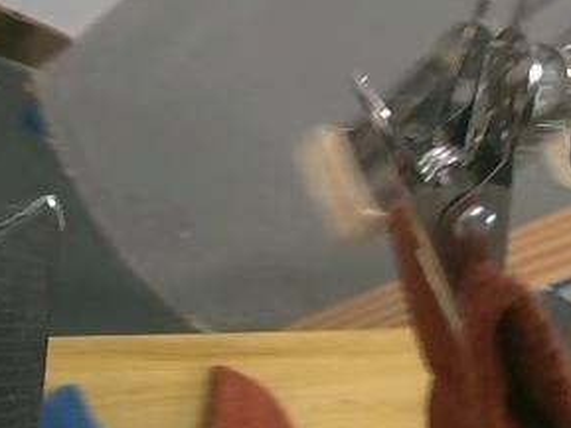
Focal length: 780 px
I need to know: is the surface at <289, 395> over 650 mm from the camera?
no

How far back from the lens is the surface at <291, 373>? I need it in millimetres. Just the number.
423

What's the range from the camera to the surface at <38, 365>? I need it in millimetres. Just the number.
96

Could you check if the surface at <34, 379> is closer to the camera than 60 mm?
no

Along the viewing direction, how far away is the surface at <34, 44>? I need it in millimetres. Just the number.
1214

